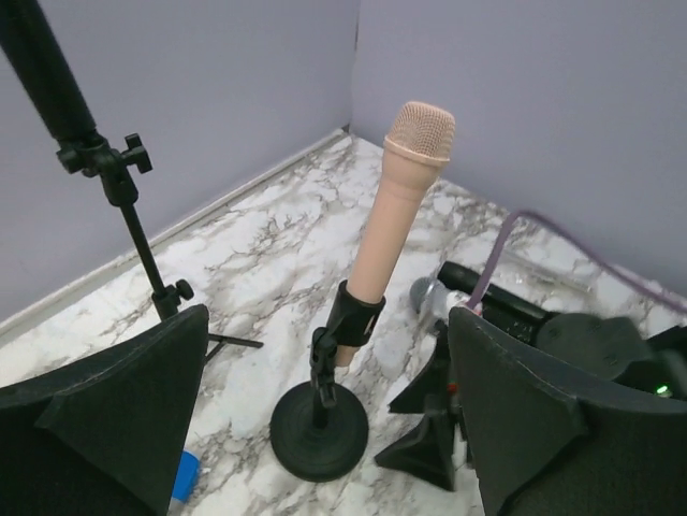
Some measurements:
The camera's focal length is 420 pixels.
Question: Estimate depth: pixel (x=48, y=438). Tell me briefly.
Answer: 6.9 cm from the camera.

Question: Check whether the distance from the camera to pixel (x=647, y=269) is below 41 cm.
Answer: nope

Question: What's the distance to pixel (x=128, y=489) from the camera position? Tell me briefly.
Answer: Somewhere near 9.4 cm.

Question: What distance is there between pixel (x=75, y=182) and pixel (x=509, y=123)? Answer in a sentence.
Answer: My estimate is 67.0 cm.

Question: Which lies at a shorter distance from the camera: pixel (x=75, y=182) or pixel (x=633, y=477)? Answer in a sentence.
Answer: Pixel (x=633, y=477) sits closer.

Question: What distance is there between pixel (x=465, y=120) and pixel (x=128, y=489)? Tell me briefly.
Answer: Around 79.7 cm, point to point.

